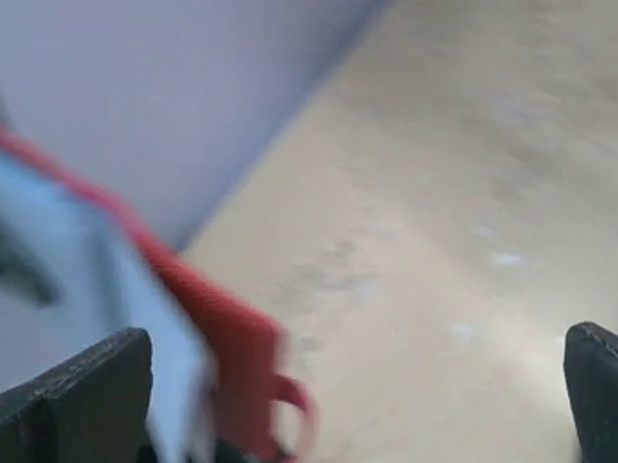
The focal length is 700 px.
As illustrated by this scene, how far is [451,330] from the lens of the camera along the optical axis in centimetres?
56.6

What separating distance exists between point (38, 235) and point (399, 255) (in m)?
0.419

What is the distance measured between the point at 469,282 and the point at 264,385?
0.383m

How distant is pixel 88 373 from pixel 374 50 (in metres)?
0.688

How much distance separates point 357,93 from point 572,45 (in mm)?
229

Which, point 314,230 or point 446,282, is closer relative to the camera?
point 446,282

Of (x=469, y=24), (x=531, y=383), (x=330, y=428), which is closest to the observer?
(x=531, y=383)

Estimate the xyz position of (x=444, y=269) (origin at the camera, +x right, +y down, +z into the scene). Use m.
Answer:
(0.117, 0.033, 0.594)

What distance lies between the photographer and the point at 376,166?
0.689 metres

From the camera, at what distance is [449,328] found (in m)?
0.567

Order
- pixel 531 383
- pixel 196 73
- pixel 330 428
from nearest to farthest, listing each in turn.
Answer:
pixel 531 383, pixel 330 428, pixel 196 73

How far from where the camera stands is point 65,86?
0.684m

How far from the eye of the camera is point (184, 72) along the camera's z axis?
737 millimetres

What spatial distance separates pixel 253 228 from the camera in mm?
755

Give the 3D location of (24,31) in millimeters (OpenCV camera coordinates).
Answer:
(-251, -177, 642)

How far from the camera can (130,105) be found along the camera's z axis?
727mm

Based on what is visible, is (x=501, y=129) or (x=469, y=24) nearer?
(x=501, y=129)

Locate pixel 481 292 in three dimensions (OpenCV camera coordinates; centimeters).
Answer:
(14.2, 5.0, 56.4)

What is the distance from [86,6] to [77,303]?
18.78 inches

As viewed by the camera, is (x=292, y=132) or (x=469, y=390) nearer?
(x=469, y=390)

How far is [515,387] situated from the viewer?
51.4cm

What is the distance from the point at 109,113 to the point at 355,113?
248mm

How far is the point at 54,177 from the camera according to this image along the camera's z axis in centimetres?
23.8
